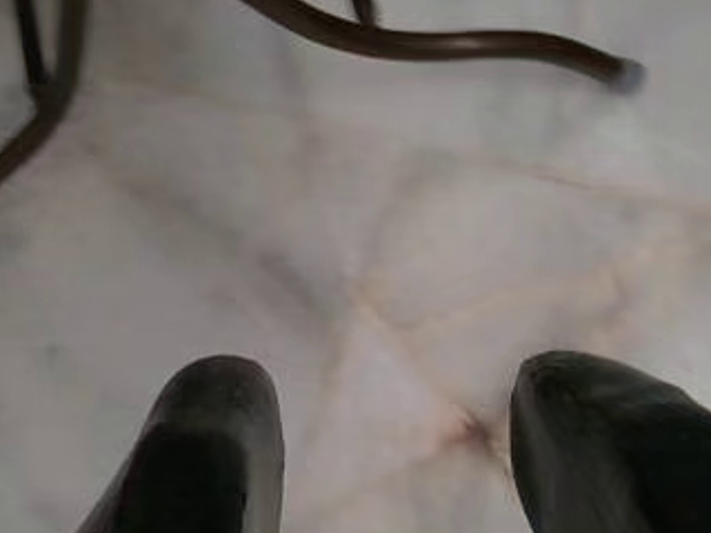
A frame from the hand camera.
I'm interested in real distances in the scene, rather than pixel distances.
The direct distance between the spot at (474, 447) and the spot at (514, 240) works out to 17.3 cm.
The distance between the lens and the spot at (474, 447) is 68.9 cm.
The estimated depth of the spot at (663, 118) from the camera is 77.8 cm.
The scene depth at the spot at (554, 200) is 75.3 cm.
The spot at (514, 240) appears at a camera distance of 74.4 cm.
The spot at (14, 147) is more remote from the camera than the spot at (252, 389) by 64.1 cm.
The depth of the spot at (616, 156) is 76.4 cm.
